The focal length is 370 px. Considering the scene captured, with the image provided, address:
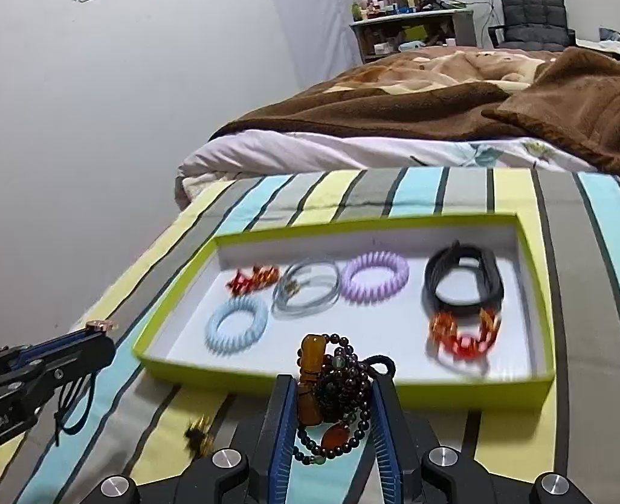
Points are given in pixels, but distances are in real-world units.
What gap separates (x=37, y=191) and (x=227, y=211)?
1.02 m

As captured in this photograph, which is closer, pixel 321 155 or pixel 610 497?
pixel 610 497

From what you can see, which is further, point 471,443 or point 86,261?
point 86,261

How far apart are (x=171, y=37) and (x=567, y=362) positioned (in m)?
1.66

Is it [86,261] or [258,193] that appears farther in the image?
[86,261]

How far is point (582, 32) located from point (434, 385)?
104.52 inches

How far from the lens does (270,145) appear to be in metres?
0.72

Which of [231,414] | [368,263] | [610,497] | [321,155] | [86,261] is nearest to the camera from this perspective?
[610,497]

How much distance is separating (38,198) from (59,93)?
14.76 inches

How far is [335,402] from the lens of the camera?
107mm

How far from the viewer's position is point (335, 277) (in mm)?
302

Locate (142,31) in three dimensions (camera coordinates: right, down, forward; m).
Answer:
(-0.672, -0.897, 1.190)

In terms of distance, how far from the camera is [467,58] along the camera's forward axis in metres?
1.02

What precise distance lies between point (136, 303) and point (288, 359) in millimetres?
211

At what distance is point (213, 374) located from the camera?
22.1cm

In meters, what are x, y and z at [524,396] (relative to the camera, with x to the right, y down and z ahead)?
(0.110, 0.071, 0.157)

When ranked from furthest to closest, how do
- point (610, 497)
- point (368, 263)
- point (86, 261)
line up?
1. point (86, 261)
2. point (368, 263)
3. point (610, 497)

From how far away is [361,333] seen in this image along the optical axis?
0.809ft

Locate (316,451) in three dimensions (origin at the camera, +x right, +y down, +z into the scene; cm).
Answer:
(0.2, 6.5, 11.0)

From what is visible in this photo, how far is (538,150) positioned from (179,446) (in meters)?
0.58

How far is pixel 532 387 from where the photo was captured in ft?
0.49

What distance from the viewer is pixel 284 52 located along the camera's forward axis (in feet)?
5.95

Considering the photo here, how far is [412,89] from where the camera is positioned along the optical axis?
0.83m
